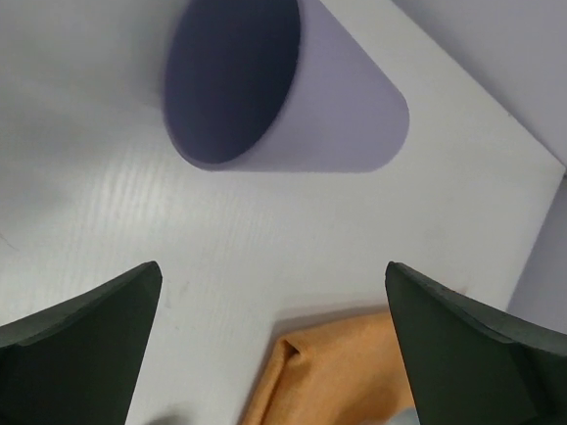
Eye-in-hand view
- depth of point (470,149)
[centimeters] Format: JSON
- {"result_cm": 43.8}
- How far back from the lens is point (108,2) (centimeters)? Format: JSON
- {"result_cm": 16.3}
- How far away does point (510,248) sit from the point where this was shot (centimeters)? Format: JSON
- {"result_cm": 67.3}
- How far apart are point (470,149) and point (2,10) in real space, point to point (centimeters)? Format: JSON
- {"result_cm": 43.3}
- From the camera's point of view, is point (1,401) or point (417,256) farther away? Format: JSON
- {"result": "point (417,256)"}
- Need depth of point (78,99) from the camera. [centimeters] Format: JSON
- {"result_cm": 16.6}
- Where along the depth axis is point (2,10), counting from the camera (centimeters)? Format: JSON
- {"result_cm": 14.1}
